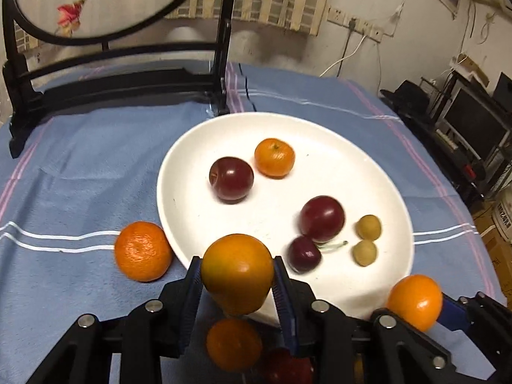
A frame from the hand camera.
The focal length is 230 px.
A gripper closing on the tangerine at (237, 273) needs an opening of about 3.6 cm.
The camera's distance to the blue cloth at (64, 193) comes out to 19.7 cm.
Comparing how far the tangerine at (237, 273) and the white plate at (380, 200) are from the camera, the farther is the white plate.
